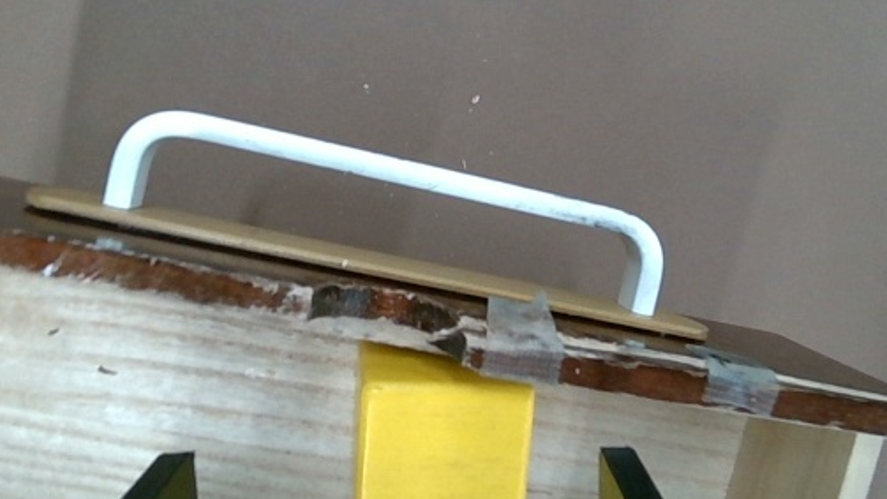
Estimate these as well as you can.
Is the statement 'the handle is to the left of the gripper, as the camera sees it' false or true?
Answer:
true
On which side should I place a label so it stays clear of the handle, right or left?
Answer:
right
